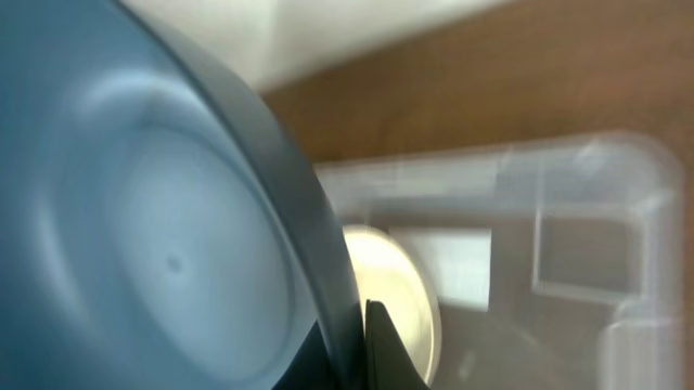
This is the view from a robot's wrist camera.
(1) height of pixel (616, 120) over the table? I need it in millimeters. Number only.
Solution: 0
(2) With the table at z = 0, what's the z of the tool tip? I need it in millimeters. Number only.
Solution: 281
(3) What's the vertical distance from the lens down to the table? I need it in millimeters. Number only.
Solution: 353
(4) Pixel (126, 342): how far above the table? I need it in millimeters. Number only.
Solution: 277
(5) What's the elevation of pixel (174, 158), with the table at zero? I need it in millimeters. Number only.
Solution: 291
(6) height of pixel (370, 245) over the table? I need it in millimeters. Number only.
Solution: 34
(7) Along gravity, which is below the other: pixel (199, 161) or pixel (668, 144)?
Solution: pixel (668, 144)
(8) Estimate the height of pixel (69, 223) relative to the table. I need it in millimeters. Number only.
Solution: 318
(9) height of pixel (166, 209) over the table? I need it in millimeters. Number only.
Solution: 284
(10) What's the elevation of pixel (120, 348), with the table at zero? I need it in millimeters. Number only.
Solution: 279
